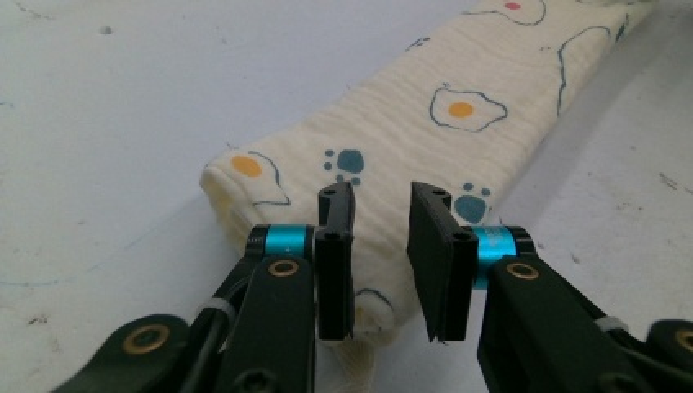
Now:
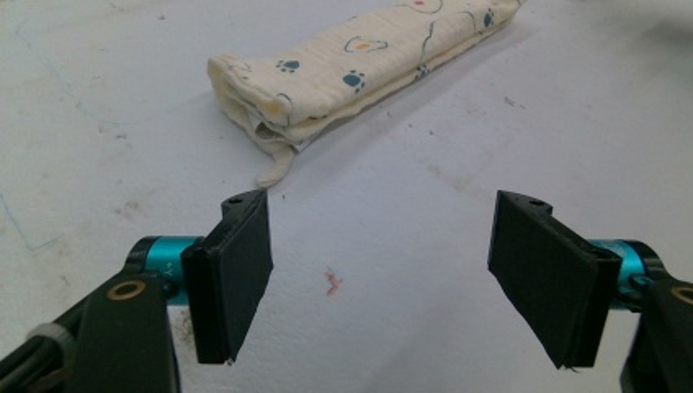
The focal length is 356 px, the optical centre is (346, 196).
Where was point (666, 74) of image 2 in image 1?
out of view
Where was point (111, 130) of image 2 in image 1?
[22, 306]
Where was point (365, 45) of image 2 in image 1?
[463, 105]
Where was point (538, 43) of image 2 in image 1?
[671, 62]
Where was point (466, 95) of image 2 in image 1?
[604, 173]
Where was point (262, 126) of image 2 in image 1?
hidden
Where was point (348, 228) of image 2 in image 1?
out of view
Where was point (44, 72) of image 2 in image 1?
out of view
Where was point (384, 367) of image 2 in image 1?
out of view
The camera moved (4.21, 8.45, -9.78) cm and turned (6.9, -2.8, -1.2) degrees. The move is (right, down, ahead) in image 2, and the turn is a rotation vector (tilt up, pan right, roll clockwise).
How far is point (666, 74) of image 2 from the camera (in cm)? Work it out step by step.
Match in image 1: out of view, so can't triangulate
Depth by eye ≈ 29.8 cm
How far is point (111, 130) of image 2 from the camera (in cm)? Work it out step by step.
Match in image 1: (22, 306)
Lens distortion: small
With the camera's turn undone = (22, 306) rotated by (-6.9, 2.8, 1.2) degrees = (37, 342)
Disparity in y = 342 - 130 = 212 px
Pixels from centre = 342 - 196 = 146 px
Depth = (focal length × move down - pixels from centre × move ahead) / disparity = (356 × 8.45 - 146 × (-9.78)) / 212 = (3008.2 - (-1427.88)) / 212 = 4436.08 / 212 = 20.9 cm
